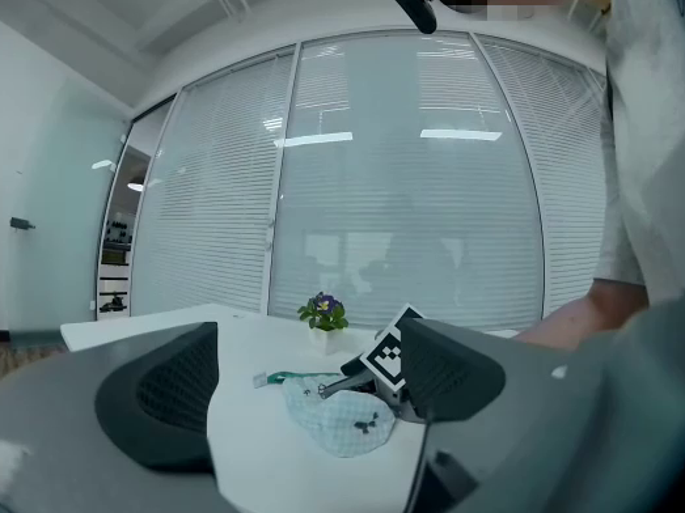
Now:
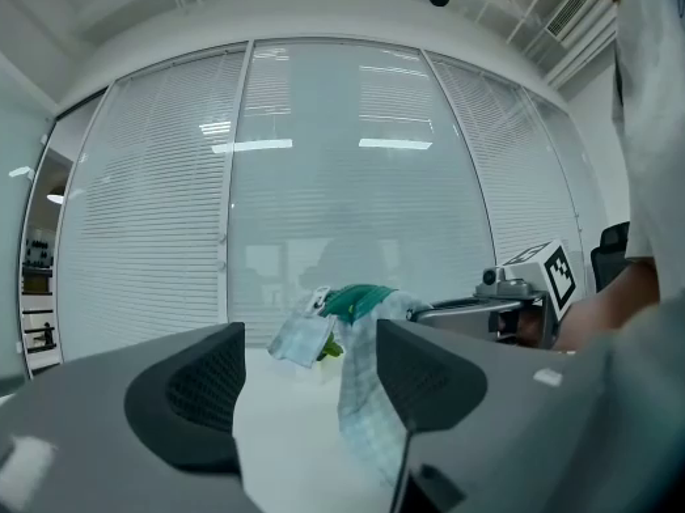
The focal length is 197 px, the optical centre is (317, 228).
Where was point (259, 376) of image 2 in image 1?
[282, 339]
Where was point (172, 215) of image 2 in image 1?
[233, 202]
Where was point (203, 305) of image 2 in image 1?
[251, 283]
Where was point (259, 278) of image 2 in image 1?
[300, 259]
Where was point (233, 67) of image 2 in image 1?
[285, 69]
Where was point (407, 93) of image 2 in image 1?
[456, 80]
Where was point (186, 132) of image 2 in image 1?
[246, 129]
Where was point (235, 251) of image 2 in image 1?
[282, 238]
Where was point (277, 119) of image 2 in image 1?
[323, 116]
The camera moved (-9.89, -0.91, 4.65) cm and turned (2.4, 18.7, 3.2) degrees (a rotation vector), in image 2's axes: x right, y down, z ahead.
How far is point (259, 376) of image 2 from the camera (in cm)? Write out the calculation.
Match in image 1: (282, 339)
Lens distortion: too large to triangulate
Depth by eye ≈ 39.4 cm
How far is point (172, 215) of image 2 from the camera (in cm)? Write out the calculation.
Match in image 1: (233, 202)
Lens distortion: too large to triangulate
Depth by eye ≈ 66.3 cm
